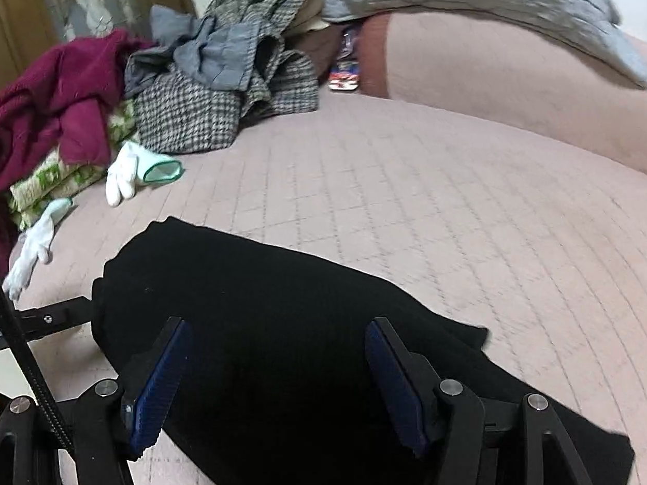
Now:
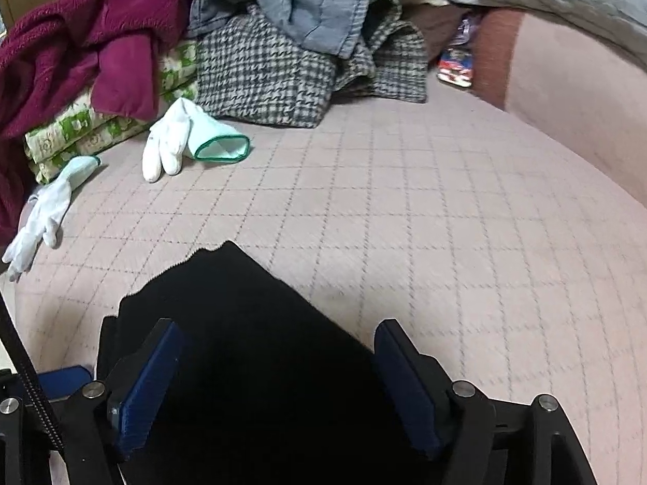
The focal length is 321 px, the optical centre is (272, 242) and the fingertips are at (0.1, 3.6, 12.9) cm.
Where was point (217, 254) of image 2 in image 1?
[165, 224]
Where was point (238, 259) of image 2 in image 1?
[177, 223]
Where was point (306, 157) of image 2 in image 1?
[223, 167]
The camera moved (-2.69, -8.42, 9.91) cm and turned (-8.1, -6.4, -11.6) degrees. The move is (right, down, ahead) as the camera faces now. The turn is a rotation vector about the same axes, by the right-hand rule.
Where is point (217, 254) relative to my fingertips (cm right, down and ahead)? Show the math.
Same point in image 1: (165, 224)
Lens distortion: small
With the camera's turn undone = (165, 224) rotated by (8.1, 6.4, 11.6) degrees = (212, 162)
Disparity in y = 162 - 254 = -92 px
Pixels from centre = 162 - 242 = -80 px
Depth = (focal length * move down - pixels from centre * move ahead) / disparity = (321 * (-8.42) - (-80) * 9.91) / (-92) = (-2702.82 - (-792.8)) / (-92) = -1910.02 / (-92) = 20.8 cm
Right of the camera = (x - centre x) * depth / focal length = (217 - 272) * 20.8 / 321 = -3.6 cm
Down from the camera = (y - centre y) * depth / focal length = (254 - 242) * 20.8 / 321 = 0.8 cm
Offset = (right, down, depth) - fingertips = (-3.6, 0.8, 20.8) - (0.1, 3.6, 12.9) = (-3.7, -2.8, 7.9) cm
Would the fingertips close on that exact spot? no
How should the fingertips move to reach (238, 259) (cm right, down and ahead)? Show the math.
Same point in image 1: (177, 223)
Lens distortion: small
With the camera's turn undone = (177, 223) rotated by (8.1, 6.4, 11.6) degrees = (223, 163)
Disparity in y = 163 - 259 = -96 px
Pixels from centre = 163 - 242 = -79 px
Depth = (focal length * move down - pixels from centre * move ahead) / disparity = (321 * (-8.42) - (-79) * 9.91) / (-96) = (-2702.82 - (-782.89)) / (-96) = -1919.93 / (-96) = 20.0 cm
Right of the camera = (x - centre x) * depth / focal length = (238 - 272) * 20.0 / 321 = -2.1 cm
Down from the camera = (y - centre y) * depth / focal length = (259 - 242) * 20.0 / 321 = 1.1 cm
Offset = (right, down, depth) - fingertips = (-2.1, 1.1, 20.0) - (0.1, 3.6, 12.9) = (-2.2, -2.5, 7.1) cm
Would the fingertips close on that exact spot? no
